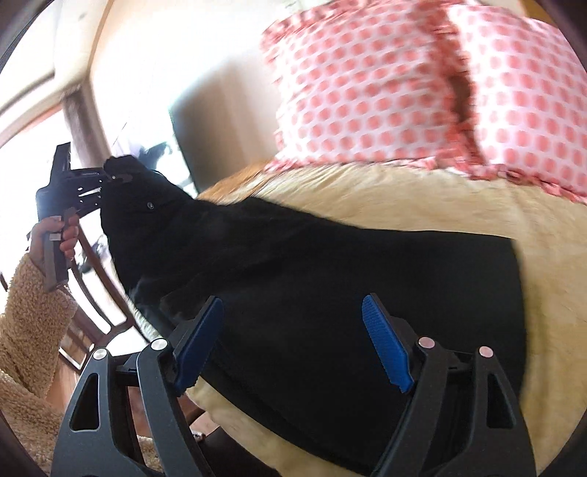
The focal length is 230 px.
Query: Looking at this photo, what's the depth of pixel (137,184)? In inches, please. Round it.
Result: ~12 inches
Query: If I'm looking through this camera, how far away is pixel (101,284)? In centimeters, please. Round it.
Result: ~51 centimeters
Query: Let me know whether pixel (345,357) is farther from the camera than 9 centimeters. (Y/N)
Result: Y
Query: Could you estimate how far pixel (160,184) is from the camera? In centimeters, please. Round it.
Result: ~33 centimeters
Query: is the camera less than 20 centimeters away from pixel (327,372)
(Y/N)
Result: Y
